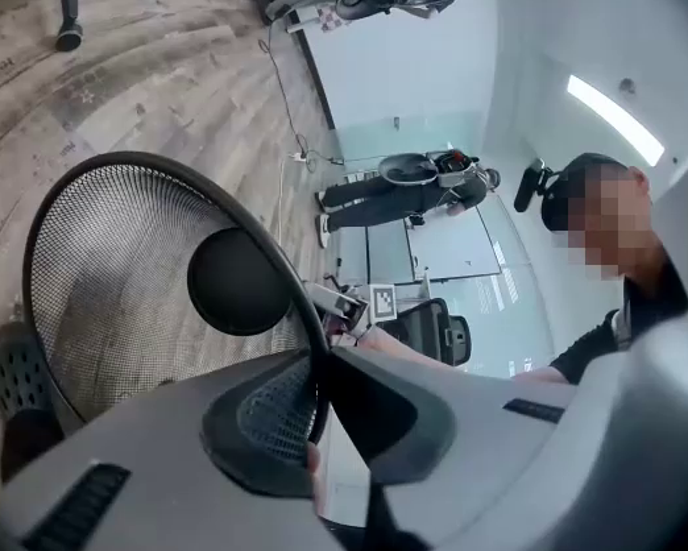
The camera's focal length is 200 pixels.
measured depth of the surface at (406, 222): 2.14 metres
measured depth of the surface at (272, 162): 0.95 metres
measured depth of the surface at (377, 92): 1.99 metres
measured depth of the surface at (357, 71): 1.74 metres
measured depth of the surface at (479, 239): 1.88 metres
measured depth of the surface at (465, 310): 2.00 metres
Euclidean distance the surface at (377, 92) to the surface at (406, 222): 1.79 metres
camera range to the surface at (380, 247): 2.11 metres
